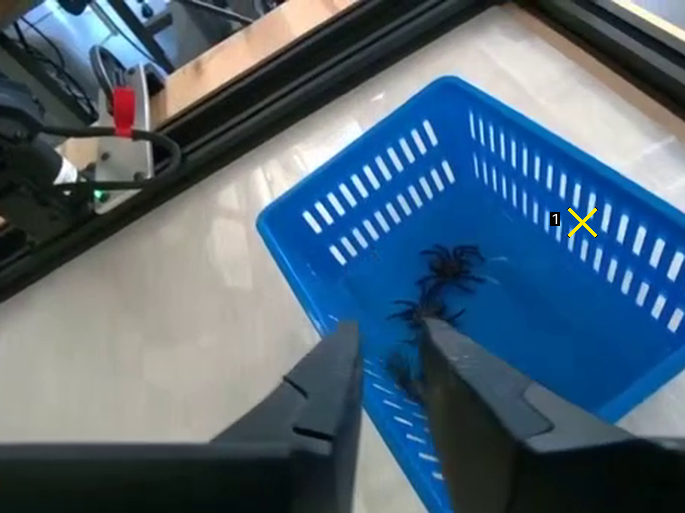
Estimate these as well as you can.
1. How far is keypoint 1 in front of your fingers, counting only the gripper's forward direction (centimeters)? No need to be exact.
9 centimeters
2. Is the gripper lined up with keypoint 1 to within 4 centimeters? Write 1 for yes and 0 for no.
0
